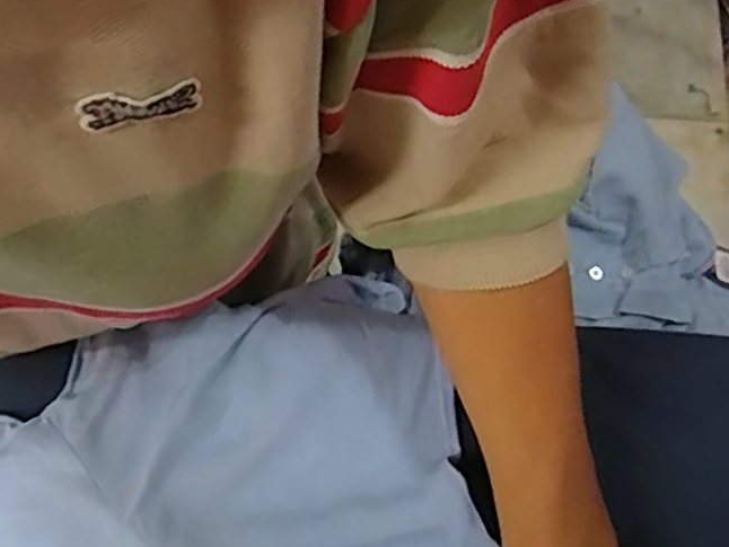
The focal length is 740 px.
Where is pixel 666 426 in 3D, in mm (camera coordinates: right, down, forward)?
(152, 75, 371)

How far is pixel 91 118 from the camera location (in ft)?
0.645

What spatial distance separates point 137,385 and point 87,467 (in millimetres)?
43

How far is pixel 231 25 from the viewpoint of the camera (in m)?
0.189

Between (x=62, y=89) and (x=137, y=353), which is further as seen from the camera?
(x=137, y=353)

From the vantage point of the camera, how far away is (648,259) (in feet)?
1.976

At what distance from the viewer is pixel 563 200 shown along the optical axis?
292 mm

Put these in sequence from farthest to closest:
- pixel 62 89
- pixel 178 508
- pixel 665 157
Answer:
pixel 665 157 → pixel 178 508 → pixel 62 89

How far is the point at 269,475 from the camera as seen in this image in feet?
1.216

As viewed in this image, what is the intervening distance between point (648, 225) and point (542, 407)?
370 millimetres

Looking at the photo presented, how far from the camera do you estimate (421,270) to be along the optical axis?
1.020ft

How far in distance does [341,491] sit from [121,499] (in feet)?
0.343

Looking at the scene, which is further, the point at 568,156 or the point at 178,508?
the point at 178,508

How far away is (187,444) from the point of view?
14.73 inches

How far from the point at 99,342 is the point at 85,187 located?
188 millimetres

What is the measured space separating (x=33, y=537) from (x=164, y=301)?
0.157 m

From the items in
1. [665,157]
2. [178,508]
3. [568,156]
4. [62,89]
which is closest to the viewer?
[62,89]

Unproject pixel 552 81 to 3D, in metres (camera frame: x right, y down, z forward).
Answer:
(0.072, -0.074, 0.274)

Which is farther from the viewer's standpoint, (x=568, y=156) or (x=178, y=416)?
(x=178, y=416)

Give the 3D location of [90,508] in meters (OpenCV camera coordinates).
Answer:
(-0.131, 0.111, 0.376)

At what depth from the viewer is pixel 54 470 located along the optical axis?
38.2 centimetres

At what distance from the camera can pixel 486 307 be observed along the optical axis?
0.307 metres

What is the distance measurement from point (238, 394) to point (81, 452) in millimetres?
78
